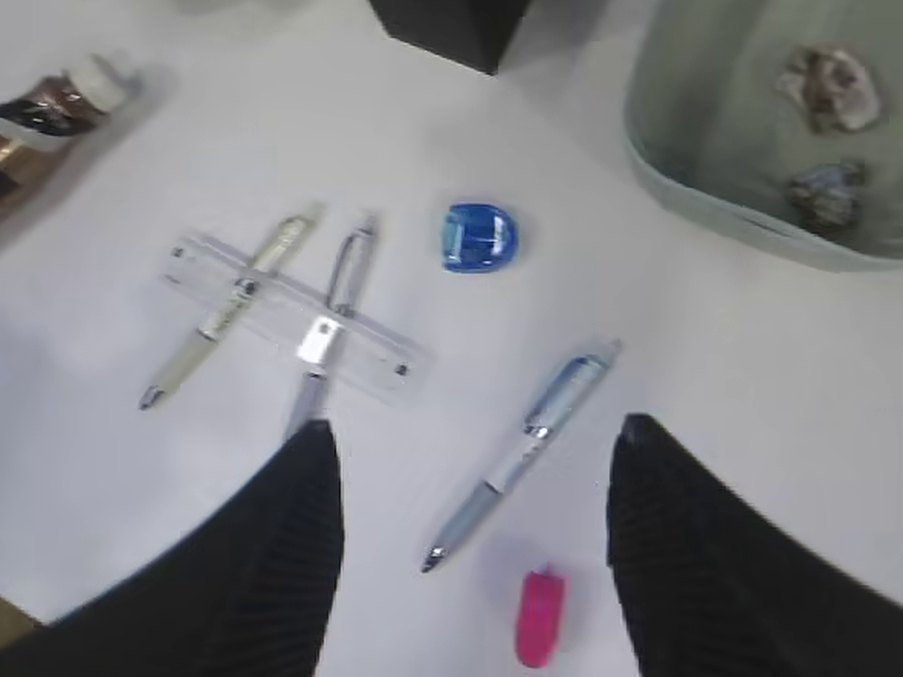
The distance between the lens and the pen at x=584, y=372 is 38 cm.
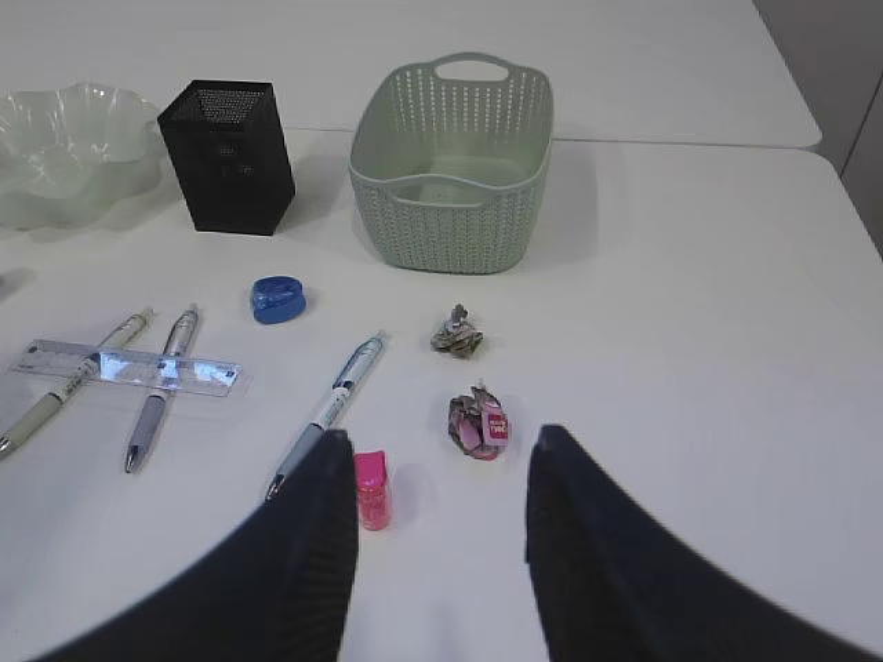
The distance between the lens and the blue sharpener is 51 cm.
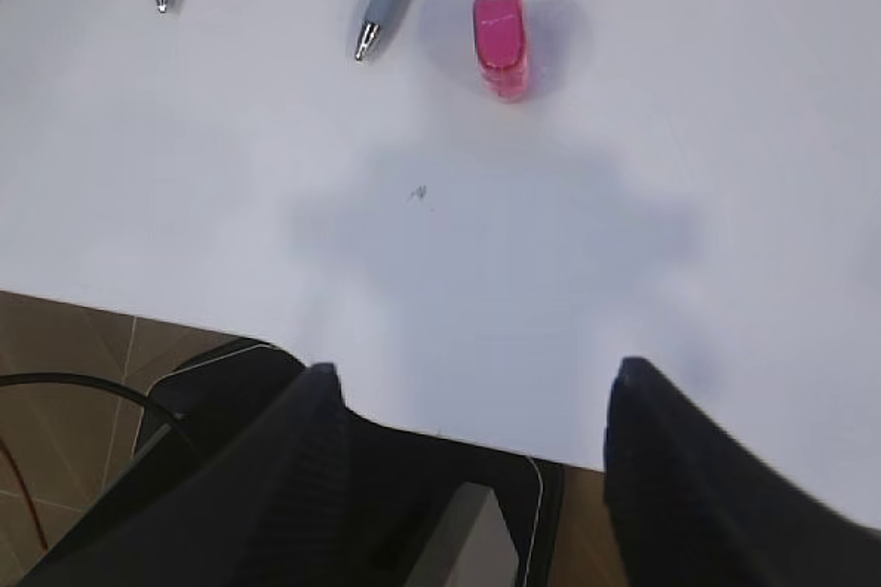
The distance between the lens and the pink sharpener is 28 cm.
